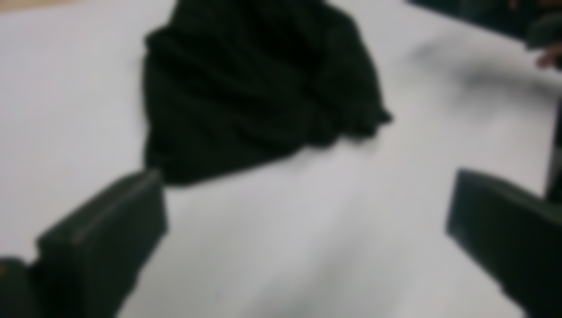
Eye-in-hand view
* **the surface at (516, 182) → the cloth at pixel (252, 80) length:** 22.8 cm.
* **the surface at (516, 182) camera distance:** 23.0 cm.
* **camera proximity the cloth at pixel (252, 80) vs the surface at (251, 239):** The surface at (251, 239).
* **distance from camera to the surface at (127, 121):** 21.7 cm.
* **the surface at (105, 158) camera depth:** 19.1 cm.
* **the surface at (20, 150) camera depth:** 18.6 cm.
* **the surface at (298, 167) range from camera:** 20.8 cm.
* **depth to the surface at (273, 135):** 20.1 cm.
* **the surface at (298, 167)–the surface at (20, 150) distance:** 18.5 cm.
